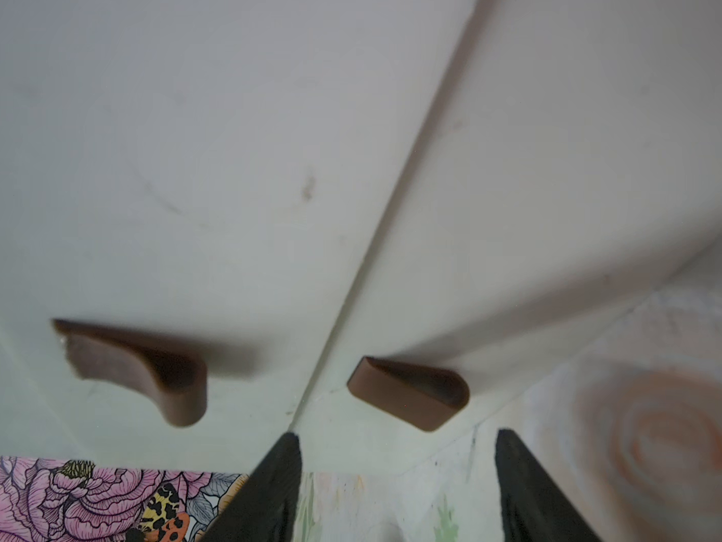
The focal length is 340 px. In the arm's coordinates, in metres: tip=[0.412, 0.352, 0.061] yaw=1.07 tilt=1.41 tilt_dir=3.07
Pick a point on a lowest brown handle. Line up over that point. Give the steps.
Lowest brown handle: at (408, 398)
Spot straight below the gripper: (398, 445)
Gap right in the picture ≈ -0.004 m
Gap up in the picture ≈ 0.013 m
Picture right, in the arm's axes = (cos(yaw), sin(yaw)) = (cos(1.07), sin(1.07)) = (0.480, 0.877)
Picture up, in the arm's axes = (-sin(yaw), cos(yaw)) = (-0.877, 0.480)
Move = gap right · picture right + gap up · picture up = -0.004 · (0.480, 0.877) + 0.013 · (-0.877, 0.480) = (-0.013, 0.003) m
Target = tip + move = (0.412, 0.352) + (-0.013, 0.003) = (0.399, 0.355) m
Distance to move = √((-0.013)² + 0.003²) = 0.013 m
Lined up to begin with (within 0.02 m)? 0.013 < 0.02, so yes
